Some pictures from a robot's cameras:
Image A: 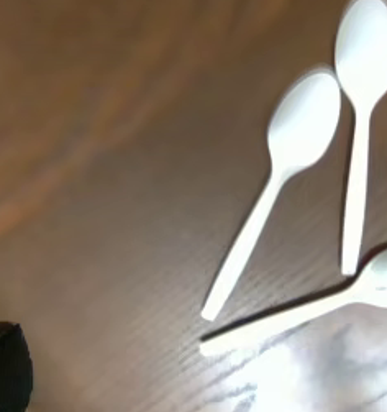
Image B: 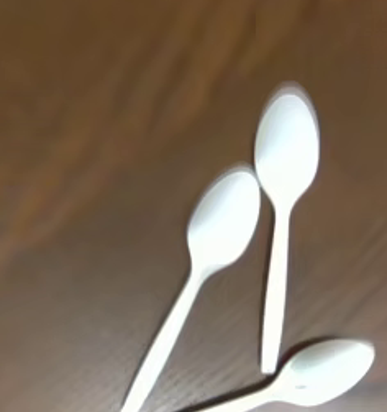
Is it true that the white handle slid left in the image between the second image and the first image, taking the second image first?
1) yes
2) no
2) no
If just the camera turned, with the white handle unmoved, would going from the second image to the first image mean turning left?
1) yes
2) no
1) yes
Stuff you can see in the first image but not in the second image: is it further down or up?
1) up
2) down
2) down
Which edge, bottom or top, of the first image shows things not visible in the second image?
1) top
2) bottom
2) bottom
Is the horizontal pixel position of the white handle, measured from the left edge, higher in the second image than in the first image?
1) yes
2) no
2) no
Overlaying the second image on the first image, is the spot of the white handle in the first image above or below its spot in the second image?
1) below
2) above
2) above
